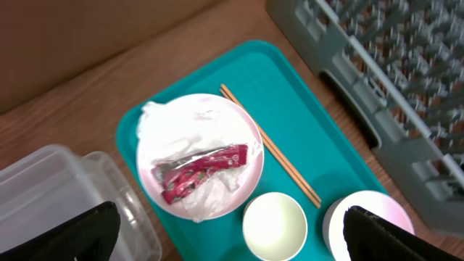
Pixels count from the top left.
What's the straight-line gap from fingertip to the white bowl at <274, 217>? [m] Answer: 0.204 m.
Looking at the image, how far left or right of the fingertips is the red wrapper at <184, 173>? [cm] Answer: 6.7 cm to the left.
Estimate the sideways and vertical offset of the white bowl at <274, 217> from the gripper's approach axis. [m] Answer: 0.050 m to the right, then 0.143 m down.
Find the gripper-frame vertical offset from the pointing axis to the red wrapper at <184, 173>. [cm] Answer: 12.5 cm down.
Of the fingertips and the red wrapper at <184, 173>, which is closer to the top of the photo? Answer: The red wrapper at <184, 173>.
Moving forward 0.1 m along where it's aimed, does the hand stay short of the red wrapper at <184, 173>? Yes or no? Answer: Yes.
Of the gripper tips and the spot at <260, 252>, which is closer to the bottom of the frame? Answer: The spot at <260, 252>.
